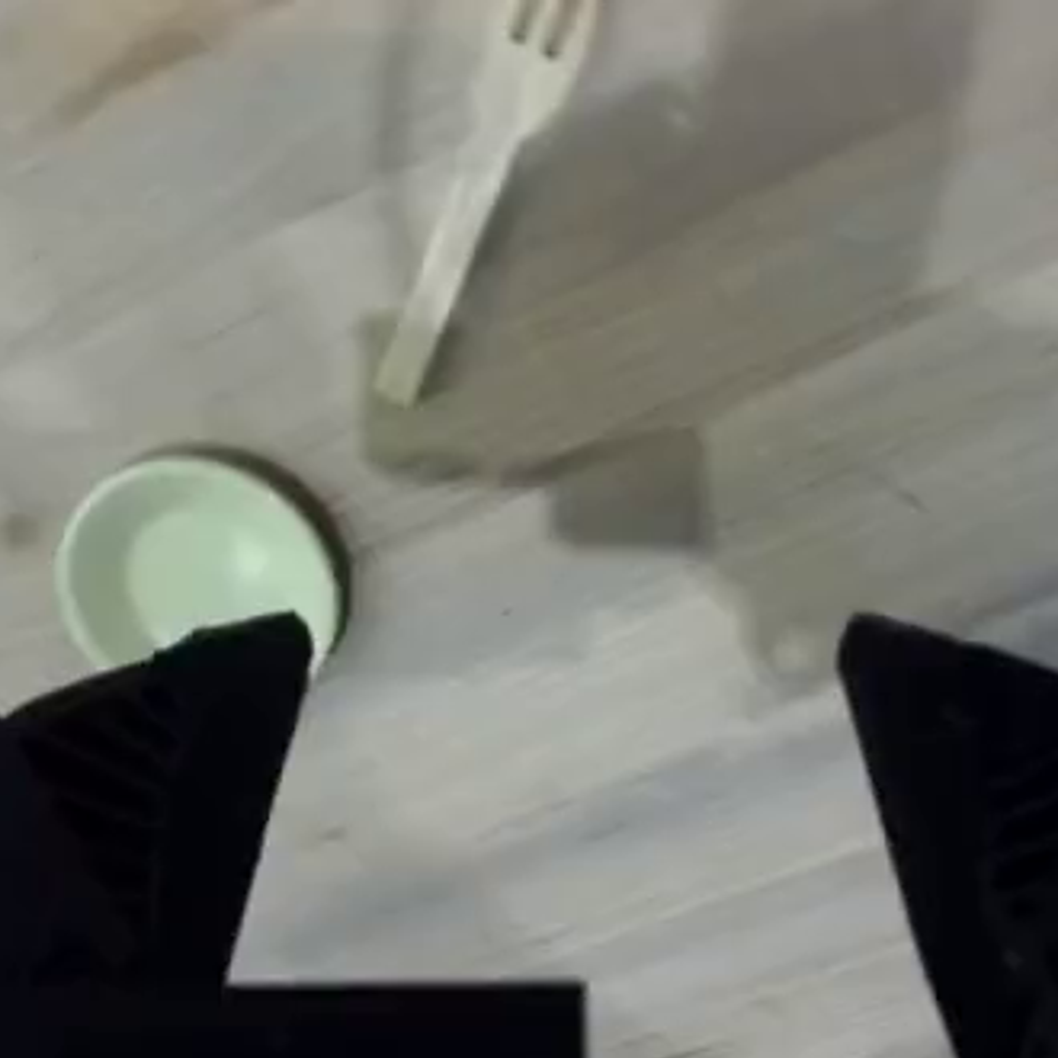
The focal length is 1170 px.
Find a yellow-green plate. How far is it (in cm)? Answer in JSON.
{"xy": [193, 556], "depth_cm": 33.4}
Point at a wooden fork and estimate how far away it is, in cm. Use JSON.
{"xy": [492, 174], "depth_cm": 29.1}
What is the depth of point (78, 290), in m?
0.313
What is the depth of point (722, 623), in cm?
33.3
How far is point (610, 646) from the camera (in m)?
0.338
